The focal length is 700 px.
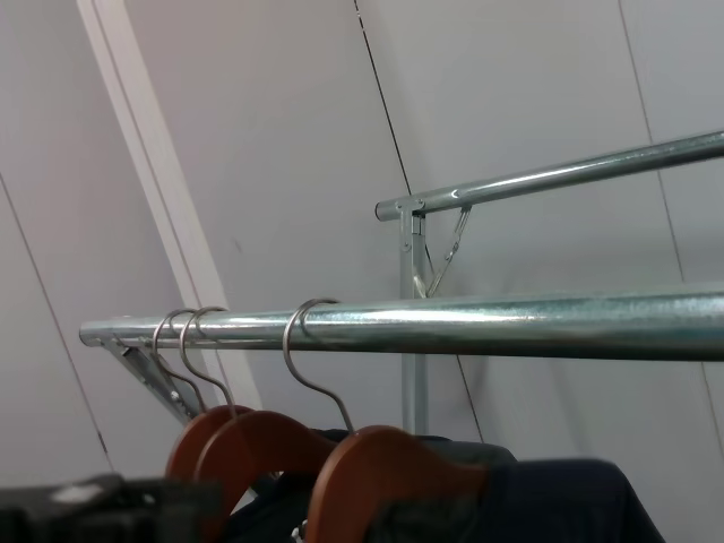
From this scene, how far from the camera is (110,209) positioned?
4.408ft

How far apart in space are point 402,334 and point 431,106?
2.348 feet

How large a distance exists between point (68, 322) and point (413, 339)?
3.734 ft

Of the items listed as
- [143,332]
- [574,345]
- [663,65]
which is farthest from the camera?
[663,65]

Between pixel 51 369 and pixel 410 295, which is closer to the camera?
pixel 410 295

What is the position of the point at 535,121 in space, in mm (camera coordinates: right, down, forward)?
(245, -183, 901)

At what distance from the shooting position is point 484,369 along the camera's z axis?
107.3cm

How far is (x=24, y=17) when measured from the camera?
1.26 m

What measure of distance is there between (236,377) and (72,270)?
570 mm

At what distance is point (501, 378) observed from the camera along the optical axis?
1057 mm

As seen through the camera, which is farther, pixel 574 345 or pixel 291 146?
pixel 291 146

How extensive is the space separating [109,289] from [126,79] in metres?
0.59

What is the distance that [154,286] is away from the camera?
1387 mm

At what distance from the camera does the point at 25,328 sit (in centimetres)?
130.3

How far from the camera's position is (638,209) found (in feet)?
2.85

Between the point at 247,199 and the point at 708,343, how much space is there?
0.73 meters

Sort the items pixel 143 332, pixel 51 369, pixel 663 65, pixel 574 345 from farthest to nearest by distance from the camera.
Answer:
pixel 51 369, pixel 663 65, pixel 143 332, pixel 574 345

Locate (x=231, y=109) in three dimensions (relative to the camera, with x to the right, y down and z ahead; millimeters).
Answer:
(-143, -199, 896)

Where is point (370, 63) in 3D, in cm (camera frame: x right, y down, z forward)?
(3.9, -29.4, 103.0)

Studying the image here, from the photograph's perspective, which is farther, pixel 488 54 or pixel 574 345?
pixel 488 54

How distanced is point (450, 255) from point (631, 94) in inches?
11.52

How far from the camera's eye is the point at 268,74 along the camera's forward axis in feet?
3.05

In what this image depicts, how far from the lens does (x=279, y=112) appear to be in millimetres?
937
